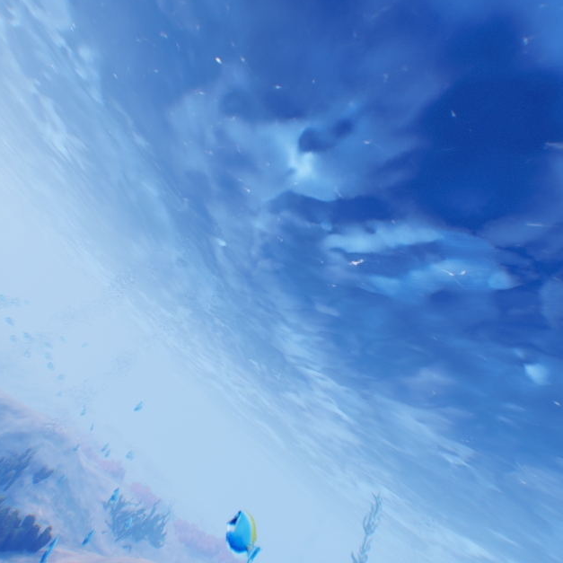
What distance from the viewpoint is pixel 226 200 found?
12663 mm

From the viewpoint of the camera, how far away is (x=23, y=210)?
156 feet

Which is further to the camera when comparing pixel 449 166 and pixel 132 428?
pixel 132 428

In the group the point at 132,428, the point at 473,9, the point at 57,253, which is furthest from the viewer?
the point at 132,428

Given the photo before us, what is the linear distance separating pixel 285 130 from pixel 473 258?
645cm

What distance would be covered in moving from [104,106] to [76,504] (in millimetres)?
17030

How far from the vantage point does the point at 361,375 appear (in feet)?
49.2

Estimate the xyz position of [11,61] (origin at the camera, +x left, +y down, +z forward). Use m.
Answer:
(15.73, -12.81, 16.88)

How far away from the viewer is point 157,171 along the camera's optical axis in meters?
14.6

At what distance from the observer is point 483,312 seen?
8.46m

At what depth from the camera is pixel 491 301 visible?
319 inches

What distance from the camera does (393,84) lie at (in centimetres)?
636

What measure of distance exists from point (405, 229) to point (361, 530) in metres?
53.5

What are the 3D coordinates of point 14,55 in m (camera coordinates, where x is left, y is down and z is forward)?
(14.83, -12.59, 16.13)

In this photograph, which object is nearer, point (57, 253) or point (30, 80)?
point (30, 80)

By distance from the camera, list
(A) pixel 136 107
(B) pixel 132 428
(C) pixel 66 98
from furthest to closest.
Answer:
(B) pixel 132 428, (C) pixel 66 98, (A) pixel 136 107

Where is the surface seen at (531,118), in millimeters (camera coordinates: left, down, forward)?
(-4697, -3054, 5393)

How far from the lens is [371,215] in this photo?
8745mm

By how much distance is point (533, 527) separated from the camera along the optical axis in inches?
553

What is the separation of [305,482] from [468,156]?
5440cm

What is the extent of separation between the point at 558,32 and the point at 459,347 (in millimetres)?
8318

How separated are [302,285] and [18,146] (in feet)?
103

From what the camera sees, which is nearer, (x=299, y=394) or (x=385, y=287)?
(x=385, y=287)
